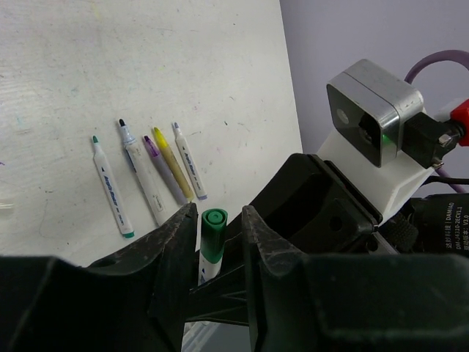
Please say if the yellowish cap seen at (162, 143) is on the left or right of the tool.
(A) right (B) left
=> B
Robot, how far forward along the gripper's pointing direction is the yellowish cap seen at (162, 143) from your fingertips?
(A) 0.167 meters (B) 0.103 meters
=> A
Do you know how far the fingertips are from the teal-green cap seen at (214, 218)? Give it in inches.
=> 0.6 inches
